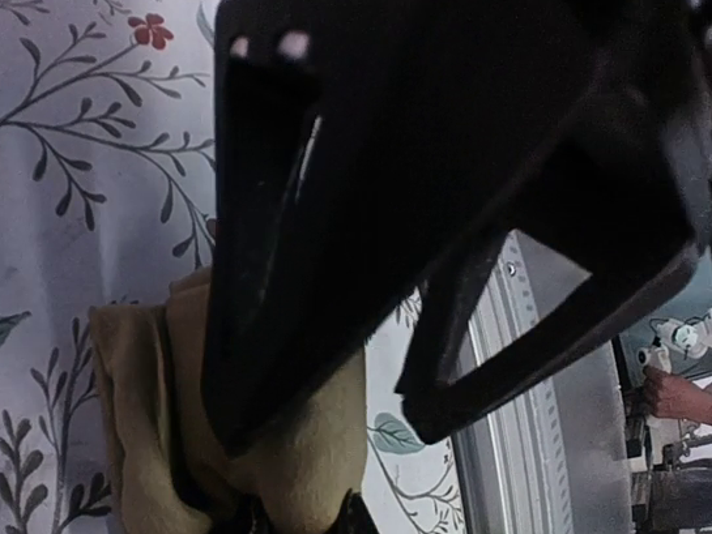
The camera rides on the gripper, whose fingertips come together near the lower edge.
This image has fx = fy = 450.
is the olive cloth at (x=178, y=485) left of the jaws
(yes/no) yes
